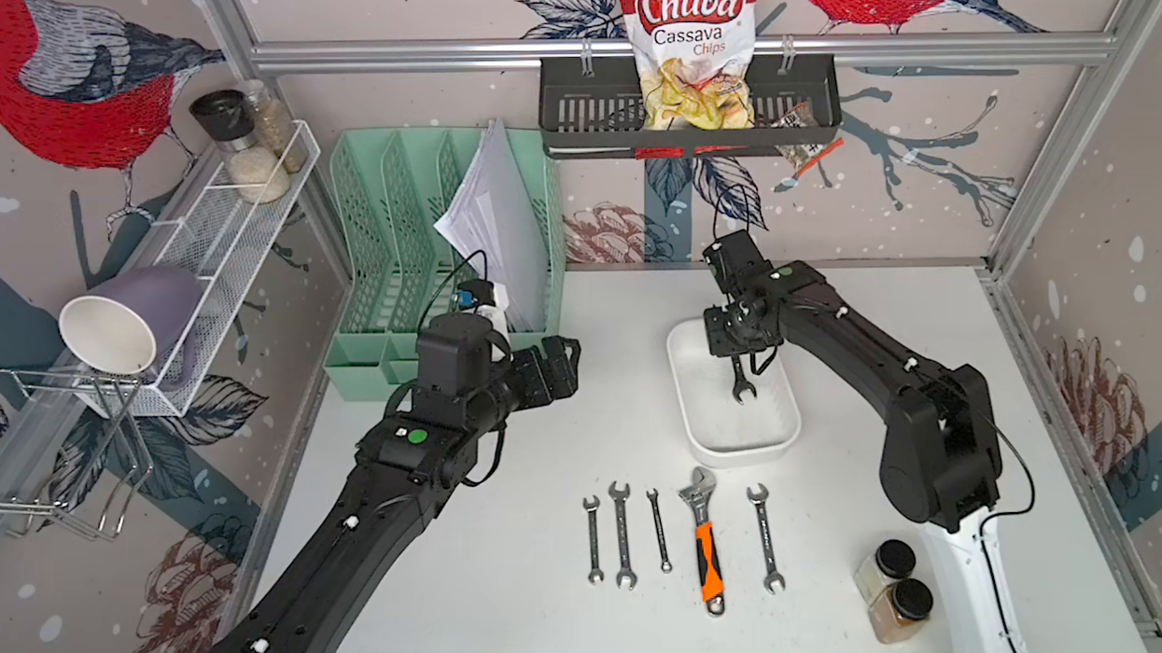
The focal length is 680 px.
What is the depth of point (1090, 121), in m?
1.018
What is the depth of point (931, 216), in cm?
122.4
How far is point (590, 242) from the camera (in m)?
1.254
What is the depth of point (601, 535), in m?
0.911
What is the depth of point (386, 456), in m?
0.556
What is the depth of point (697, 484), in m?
0.950
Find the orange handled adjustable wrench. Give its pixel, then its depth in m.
(713, 593), 0.858 m
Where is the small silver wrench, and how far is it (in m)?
(595, 576), 0.875 m
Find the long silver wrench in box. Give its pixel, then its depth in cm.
(774, 577), 87.1 cm
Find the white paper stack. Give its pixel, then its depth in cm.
(497, 212), 95.6 cm
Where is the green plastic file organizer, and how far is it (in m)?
(391, 189), 1.043 m
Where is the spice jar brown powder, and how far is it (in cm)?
(899, 610), 75.5 cm
